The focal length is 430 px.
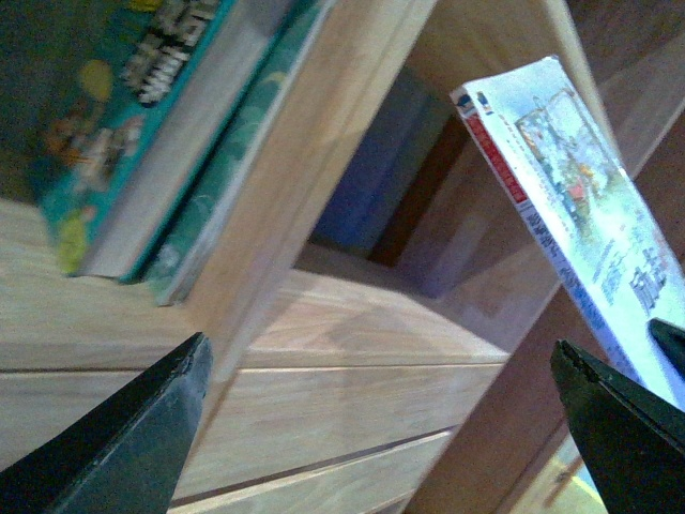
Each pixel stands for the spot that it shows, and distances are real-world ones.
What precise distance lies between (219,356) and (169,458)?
18.2cm

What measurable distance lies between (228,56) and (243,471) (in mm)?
315

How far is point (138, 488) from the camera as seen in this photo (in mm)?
74

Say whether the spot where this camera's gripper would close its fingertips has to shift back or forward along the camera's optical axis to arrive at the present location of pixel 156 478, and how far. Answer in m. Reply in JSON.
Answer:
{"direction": "back", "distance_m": 0.023}

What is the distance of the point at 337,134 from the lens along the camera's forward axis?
236mm

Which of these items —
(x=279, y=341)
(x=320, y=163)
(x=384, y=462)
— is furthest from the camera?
(x=384, y=462)

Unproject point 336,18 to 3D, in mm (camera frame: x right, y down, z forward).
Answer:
(-3, -140, 244)

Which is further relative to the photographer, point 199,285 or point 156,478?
point 199,285

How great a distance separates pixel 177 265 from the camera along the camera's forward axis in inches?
10.71

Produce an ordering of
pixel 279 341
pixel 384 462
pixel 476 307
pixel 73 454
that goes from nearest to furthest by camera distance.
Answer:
pixel 73 454 → pixel 279 341 → pixel 384 462 → pixel 476 307

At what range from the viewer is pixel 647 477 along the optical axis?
74 mm

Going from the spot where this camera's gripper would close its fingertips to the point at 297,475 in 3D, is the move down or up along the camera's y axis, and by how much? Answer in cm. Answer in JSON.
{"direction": "down", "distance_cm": 19.1}

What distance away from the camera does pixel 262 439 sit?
0.349 meters

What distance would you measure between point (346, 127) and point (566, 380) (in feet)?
0.594

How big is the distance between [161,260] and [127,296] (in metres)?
0.030

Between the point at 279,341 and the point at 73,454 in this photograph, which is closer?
the point at 73,454

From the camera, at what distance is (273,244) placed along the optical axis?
0.797 feet

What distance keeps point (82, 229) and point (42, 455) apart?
231mm

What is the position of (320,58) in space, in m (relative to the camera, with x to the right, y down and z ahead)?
(-0.012, -0.118, 0.244)

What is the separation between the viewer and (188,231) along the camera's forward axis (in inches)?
10.67

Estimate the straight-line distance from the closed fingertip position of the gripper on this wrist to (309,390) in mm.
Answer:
275

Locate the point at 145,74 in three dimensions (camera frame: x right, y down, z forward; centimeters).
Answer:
(-11.7, -11.2, 25.1)

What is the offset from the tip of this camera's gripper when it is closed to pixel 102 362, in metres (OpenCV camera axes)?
(-0.133, 0.030, 0.118)

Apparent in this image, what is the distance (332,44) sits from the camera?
24.2 cm

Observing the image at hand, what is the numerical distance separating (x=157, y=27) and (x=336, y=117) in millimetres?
122

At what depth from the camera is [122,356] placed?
22.5 centimetres

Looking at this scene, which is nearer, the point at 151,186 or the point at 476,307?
the point at 151,186
